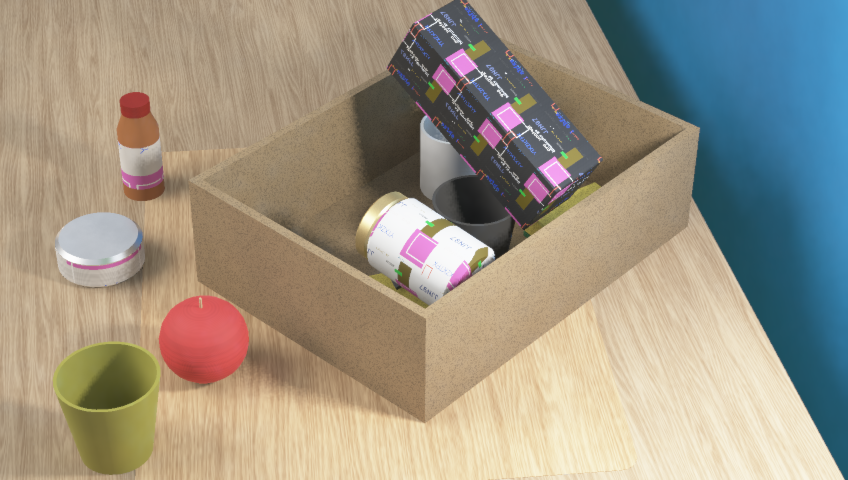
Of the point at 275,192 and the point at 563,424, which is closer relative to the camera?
the point at 563,424

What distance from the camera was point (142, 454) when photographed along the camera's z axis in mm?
1469

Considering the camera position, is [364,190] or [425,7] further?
[425,7]

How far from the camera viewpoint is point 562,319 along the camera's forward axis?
1.638m

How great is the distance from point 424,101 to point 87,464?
1.527ft

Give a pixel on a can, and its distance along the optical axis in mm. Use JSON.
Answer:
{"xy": [100, 250], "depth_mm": 1664}

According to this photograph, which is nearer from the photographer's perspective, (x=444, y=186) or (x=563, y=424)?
(x=563, y=424)

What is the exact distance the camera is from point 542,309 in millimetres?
1599

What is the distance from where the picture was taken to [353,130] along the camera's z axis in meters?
1.757

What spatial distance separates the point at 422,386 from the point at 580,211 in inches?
8.84

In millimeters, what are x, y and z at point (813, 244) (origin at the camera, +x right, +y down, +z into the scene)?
(387, 4, 1711)

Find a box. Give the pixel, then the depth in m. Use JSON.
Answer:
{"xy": [493, 112], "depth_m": 1.581}

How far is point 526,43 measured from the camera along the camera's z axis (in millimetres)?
2054

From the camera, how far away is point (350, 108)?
1.738 meters

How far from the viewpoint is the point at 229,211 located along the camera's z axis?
1586 mm

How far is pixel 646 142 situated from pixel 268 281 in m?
0.417

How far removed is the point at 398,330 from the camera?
1.486 metres

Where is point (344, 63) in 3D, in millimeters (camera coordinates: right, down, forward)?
(-93, -206, 2014)

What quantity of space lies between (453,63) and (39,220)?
47.6cm
